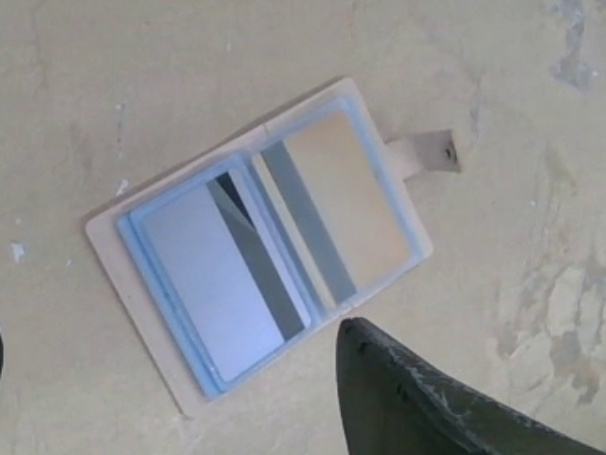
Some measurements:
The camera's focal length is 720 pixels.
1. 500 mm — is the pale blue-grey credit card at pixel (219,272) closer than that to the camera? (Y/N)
Y
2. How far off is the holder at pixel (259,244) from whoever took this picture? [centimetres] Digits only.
34.8
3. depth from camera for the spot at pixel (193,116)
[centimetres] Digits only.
33.6
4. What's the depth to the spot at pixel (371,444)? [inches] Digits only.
4.8
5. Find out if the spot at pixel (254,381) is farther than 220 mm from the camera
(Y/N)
Y
